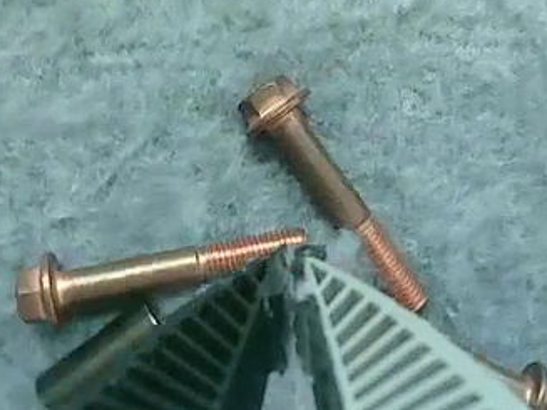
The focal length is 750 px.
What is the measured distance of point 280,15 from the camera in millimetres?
217

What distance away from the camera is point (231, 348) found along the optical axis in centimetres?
11.0

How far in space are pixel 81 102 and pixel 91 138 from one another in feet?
0.033

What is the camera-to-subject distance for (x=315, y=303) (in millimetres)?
118

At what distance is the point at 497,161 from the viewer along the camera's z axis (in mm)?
219

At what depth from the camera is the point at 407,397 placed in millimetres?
95

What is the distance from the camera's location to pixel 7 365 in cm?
20.6

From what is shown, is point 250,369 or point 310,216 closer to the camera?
point 250,369

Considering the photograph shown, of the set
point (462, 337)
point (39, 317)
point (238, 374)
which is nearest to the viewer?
point (238, 374)

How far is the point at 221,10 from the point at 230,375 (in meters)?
0.136

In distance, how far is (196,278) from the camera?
205mm

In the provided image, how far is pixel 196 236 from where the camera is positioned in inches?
8.32

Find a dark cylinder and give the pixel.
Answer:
[96,358]

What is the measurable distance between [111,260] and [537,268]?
0.400 ft

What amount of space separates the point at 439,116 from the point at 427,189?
2.2 centimetres

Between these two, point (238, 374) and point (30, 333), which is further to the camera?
point (30, 333)

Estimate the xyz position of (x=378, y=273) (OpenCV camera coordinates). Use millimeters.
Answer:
(29, 19, 210)

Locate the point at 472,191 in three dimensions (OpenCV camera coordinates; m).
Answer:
(0.058, -0.004, 0.218)
